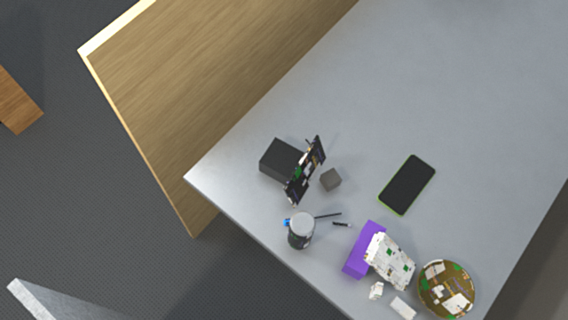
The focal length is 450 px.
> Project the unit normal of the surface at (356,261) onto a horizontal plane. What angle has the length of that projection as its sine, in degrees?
0
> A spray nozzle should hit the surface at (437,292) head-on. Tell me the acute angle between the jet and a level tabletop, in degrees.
90
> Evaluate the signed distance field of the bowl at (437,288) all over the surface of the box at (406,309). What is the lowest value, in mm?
23
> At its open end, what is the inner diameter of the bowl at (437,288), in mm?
119
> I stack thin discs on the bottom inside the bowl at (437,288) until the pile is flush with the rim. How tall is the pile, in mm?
31
